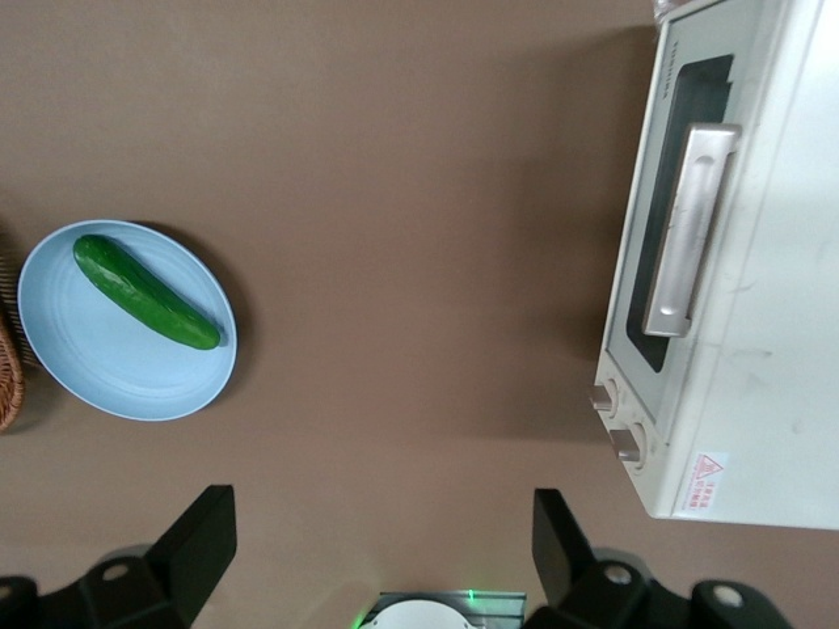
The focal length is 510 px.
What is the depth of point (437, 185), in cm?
48.9
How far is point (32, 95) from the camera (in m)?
0.465
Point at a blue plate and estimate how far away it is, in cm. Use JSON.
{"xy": [126, 370], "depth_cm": 56.7}
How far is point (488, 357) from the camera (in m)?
0.557
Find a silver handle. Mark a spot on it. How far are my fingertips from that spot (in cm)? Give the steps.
Where the fingertips would meet: pixel (393, 488), depth ≈ 15.5 cm
Silver handle: pixel (709, 144), depth ≈ 29.1 cm
Forward = object depth - fingertip depth = 29.1 - 15.5 = 13.6 cm
Right of the fingertips ≈ 17.5 cm
Down from the fingertips ≈ -15.3 cm
Straight-line distance = sqrt(forward^2 + right^2 + down^2) = sqrt(13.6^2 + 17.5^2 + (-15.3)^2) = 26.9 cm
